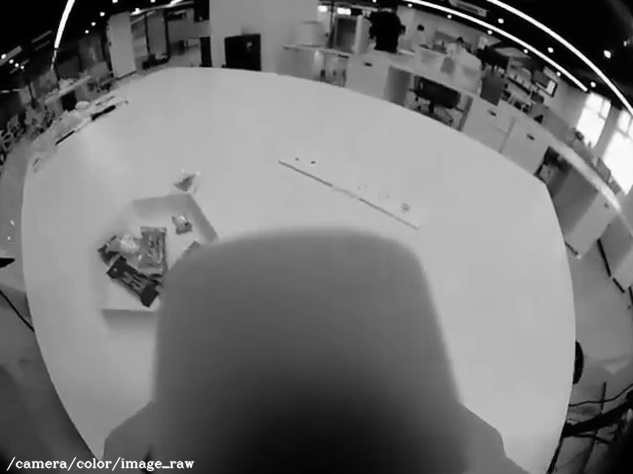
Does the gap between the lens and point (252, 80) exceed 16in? yes
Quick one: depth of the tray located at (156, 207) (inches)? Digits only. 13.0
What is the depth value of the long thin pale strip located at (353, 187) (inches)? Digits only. 17.0
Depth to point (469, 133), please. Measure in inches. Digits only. 65.4
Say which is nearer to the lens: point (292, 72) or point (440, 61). point (440, 61)
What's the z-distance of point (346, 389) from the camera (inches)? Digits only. 2.6
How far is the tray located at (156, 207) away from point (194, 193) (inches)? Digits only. 3.0
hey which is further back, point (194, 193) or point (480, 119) point (480, 119)
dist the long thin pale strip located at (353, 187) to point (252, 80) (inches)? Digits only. 31.9
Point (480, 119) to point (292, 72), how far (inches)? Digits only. 87.9
